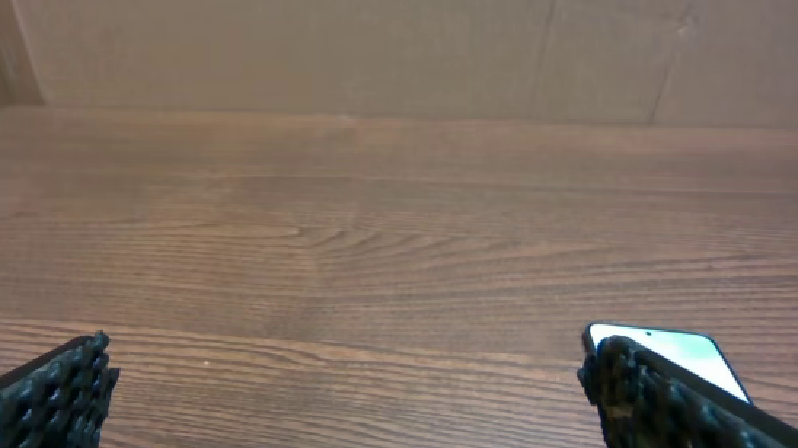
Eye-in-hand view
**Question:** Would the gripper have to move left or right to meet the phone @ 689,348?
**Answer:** right

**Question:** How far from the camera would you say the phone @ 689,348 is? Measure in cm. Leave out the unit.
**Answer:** 28.5

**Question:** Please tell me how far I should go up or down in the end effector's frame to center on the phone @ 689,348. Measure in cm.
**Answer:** 13.7 down

